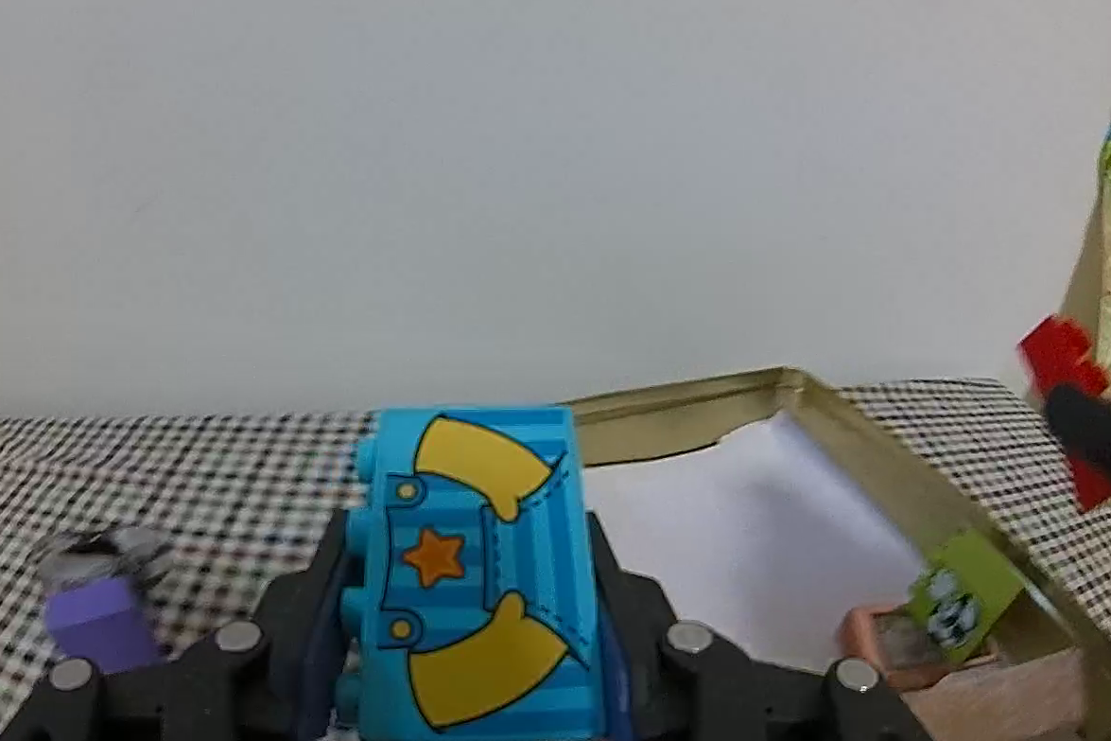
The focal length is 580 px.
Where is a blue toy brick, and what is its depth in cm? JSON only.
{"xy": [479, 568], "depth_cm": 9.4}
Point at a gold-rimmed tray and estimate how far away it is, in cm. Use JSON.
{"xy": [925, 481], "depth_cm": 20.9}
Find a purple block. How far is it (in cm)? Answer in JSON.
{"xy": [100, 625], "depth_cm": 17.6}
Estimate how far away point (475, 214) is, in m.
0.325
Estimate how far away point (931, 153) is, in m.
0.297
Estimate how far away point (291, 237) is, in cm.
32.8
